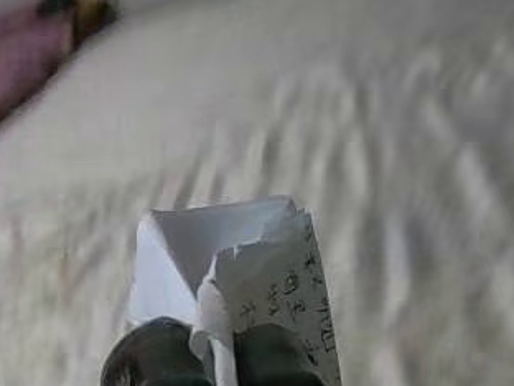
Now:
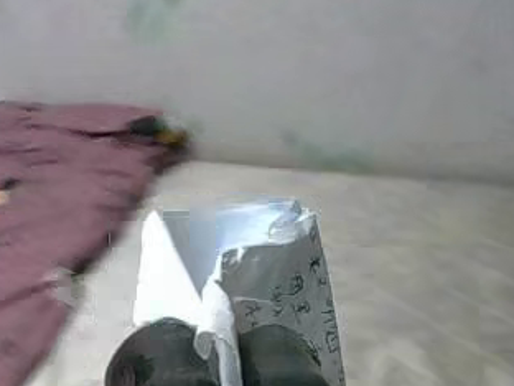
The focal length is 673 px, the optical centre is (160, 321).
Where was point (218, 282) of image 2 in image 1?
moved
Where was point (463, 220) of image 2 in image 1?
out of view
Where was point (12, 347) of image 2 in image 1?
out of view
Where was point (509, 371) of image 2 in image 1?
[431, 47]
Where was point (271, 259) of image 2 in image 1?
moved
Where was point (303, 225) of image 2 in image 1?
moved
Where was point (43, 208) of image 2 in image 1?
out of view
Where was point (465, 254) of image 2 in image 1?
out of view
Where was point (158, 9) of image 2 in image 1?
out of view
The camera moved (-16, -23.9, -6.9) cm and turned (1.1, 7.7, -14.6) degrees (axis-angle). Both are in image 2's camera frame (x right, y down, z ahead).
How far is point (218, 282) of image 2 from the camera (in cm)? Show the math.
Same point in image 1: it moved, so can't triangulate
Estimated depth ≈ 10.8 cm
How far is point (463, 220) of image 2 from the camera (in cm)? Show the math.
Same point in image 1: out of view, so can't triangulate
Estimated depth ≈ 106.0 cm
